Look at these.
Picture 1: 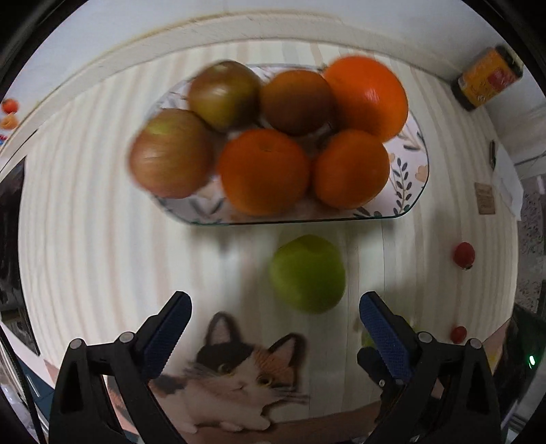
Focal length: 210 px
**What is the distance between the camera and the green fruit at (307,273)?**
The depth is 5 inches.

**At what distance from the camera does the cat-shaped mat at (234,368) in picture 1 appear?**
Looks like 7 inches.

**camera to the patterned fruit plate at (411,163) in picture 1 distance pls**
About 7 inches.

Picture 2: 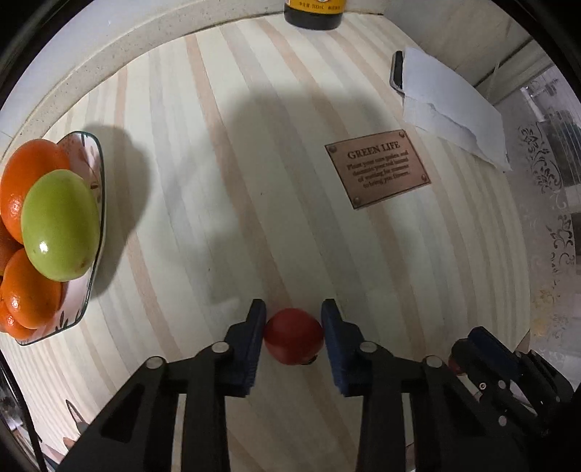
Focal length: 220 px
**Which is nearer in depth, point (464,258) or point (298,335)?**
Point (298,335).

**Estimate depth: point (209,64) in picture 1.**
The depth is 7 inches.

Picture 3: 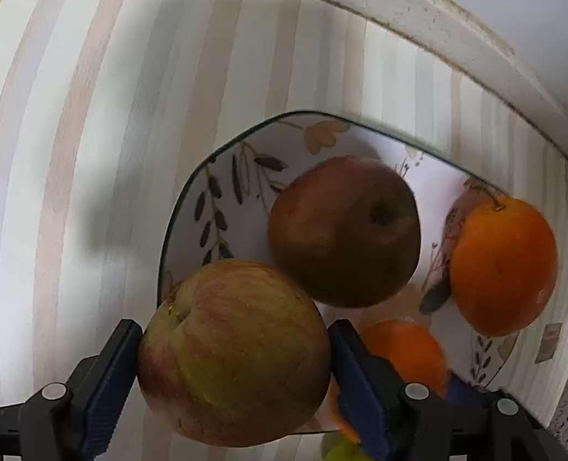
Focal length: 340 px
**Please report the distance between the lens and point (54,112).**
Close to 5 inches.

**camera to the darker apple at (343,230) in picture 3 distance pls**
The darker apple at (343,230) in picture 3 sits about 5 inches away.

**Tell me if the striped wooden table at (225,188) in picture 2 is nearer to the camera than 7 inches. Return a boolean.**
True

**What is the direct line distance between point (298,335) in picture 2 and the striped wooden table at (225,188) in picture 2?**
Roughly 4 inches in a straight line.

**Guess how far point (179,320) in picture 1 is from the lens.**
Approximately 3 inches.

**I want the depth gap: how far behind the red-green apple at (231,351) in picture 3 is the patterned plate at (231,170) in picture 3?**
2 inches, approximately.

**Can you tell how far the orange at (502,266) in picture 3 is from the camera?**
6 inches from the camera.

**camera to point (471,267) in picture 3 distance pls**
Depth: 7 inches.

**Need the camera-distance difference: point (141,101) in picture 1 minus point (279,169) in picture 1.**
Close to 2 inches.

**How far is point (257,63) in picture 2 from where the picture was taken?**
Point (257,63) in picture 2 sits about 5 inches away.

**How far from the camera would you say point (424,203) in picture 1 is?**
Point (424,203) in picture 1 sits about 7 inches away.

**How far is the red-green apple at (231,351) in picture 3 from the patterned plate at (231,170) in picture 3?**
Somewhere around 3 inches.

